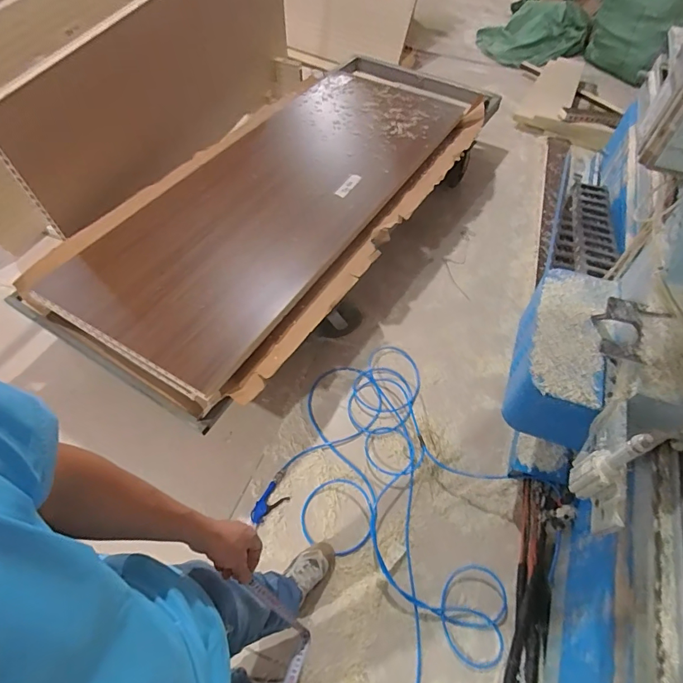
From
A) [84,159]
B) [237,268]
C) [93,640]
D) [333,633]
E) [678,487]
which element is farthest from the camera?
[84,159]

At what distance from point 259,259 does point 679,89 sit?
47.76 inches

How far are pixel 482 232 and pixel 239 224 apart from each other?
4.122ft

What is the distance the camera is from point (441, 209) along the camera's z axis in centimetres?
229.9

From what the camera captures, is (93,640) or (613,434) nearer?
(93,640)

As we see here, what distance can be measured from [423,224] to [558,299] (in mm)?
1281

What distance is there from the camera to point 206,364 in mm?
1297

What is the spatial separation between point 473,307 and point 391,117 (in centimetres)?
101.3

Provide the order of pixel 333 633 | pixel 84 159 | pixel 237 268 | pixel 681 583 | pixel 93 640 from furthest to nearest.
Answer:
1. pixel 84 159
2. pixel 237 268
3. pixel 333 633
4. pixel 681 583
5. pixel 93 640

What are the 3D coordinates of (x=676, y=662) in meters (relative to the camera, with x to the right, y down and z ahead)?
(0.551, 0.528, 0.687)

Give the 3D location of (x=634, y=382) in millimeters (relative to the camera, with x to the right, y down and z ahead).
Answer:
(562, 78, 815)

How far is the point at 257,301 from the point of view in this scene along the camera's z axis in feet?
4.760

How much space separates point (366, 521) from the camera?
1.390 metres

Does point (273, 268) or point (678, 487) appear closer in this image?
point (678, 487)

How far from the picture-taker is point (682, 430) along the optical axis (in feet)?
2.782

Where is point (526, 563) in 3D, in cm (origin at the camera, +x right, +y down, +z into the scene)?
(55.5, 66.4, 126.5)

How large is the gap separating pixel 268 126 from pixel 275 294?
1.010m

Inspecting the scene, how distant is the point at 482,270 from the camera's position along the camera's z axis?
2053mm

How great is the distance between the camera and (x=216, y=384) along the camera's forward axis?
1.275 metres

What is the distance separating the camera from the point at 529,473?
1.305 m

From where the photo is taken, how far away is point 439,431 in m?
1.605

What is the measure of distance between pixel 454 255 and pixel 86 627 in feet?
6.780
